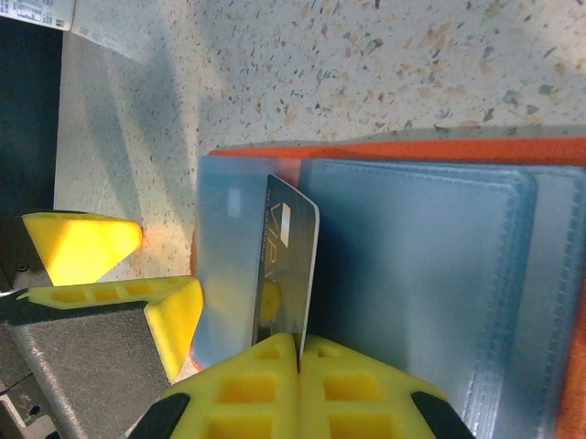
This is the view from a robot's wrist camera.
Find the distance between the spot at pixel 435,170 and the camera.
0.080 m
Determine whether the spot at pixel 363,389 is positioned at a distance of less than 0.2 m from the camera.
Yep
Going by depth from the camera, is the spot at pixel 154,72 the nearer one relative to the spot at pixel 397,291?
Nope
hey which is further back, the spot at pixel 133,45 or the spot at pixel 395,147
The spot at pixel 133,45
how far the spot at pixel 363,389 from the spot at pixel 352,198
0.047 m
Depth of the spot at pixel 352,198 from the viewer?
0.096 m
